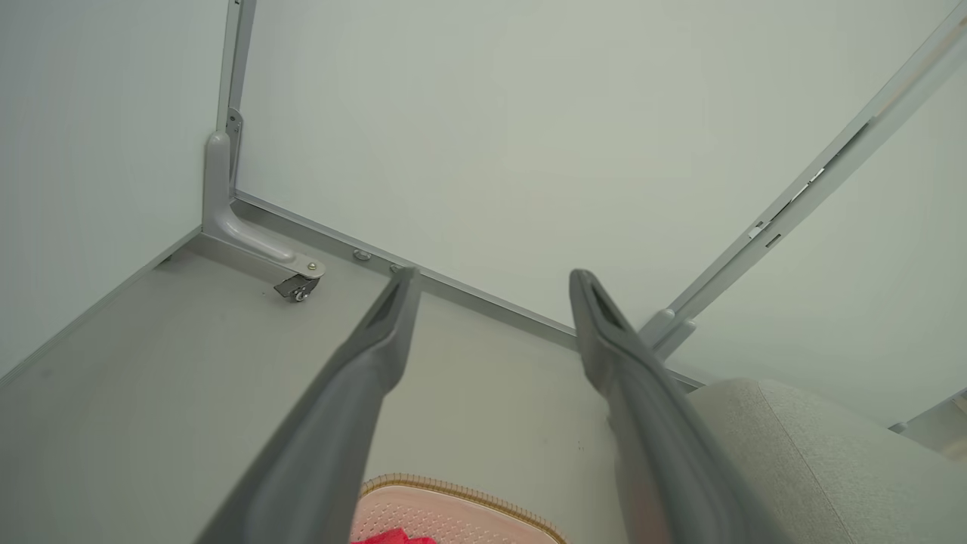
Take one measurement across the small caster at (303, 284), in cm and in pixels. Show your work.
Physical size ≈ 6.1 cm
Opposite edges: (283, 296), (317, 278)
Size in pixels = √((317 - 283)² + (296 - 278)²) = 38 px
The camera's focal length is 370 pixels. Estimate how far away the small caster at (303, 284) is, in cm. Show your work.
Depth = focal length · physical size / size in pixels = 370 · 6.1 / 38 = 59.4 cm
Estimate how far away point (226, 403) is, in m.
0.482
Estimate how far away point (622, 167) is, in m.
0.630
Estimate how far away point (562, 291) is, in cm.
78.6
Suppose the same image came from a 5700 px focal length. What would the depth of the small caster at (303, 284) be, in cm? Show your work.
Depth = focal length · physical size / size in pixels = 5700 · 6.1 / 38 = 915.0 cm
